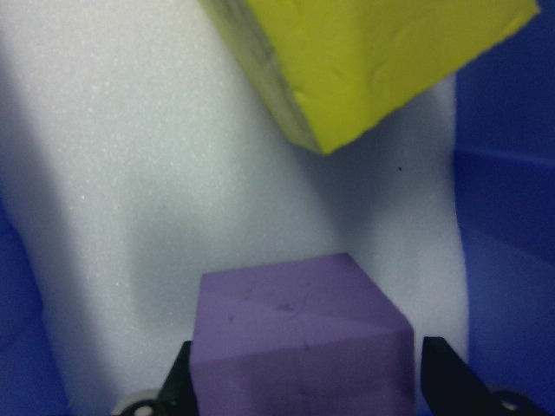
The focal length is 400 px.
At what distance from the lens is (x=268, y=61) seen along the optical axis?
0.311 ft

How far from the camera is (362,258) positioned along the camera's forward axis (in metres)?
0.166

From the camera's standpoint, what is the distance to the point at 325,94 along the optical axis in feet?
0.293

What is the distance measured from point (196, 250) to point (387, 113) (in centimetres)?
9.4

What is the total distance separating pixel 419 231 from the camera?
0.167 meters

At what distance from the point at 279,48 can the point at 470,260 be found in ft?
0.419

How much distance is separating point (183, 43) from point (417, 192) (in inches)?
4.16

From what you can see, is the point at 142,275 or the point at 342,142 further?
the point at 142,275

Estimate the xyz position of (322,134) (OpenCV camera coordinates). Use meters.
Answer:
(0.009, -0.017, 0.091)

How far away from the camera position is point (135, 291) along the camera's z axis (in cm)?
15.6

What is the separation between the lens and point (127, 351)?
0.526 ft

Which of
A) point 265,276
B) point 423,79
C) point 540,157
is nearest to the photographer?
point 423,79

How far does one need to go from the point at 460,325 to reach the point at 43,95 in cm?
19.0

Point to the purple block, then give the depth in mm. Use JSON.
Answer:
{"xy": [299, 334], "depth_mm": 109}

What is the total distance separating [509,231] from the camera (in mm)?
140

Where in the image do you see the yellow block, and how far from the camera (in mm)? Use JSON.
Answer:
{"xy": [372, 61], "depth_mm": 89}

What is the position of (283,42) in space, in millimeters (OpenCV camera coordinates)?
(0, -35, 85)

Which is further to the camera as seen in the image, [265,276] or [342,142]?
[265,276]

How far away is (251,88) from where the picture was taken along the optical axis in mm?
146
